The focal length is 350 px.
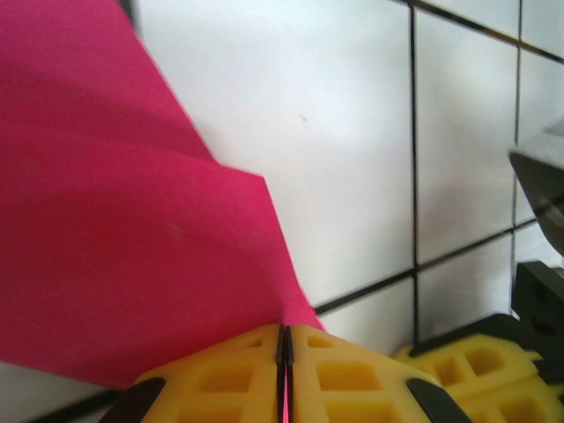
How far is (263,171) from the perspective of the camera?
9.1 centimetres

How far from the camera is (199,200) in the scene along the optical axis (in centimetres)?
7.7

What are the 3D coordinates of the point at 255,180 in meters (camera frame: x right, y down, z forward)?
(-0.006, -0.008, 0.088)

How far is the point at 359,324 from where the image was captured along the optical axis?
4.72 inches

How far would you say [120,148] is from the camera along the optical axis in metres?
0.067

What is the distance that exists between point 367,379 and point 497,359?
2.72 inches

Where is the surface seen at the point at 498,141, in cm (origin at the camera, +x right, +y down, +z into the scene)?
(11.2, -3.7, 17.7)

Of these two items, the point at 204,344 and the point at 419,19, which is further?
the point at 419,19

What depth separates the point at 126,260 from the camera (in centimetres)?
6.8

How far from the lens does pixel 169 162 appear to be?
0.073 meters

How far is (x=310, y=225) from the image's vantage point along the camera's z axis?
102mm

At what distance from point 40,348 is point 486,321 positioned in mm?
132

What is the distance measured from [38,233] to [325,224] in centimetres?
7.2

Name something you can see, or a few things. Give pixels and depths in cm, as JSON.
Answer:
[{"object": "creased pink paper", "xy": [115, 229], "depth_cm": 6.7}]

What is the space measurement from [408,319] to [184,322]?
0.316 ft

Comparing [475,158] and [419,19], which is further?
[475,158]

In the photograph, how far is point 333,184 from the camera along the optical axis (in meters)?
0.107
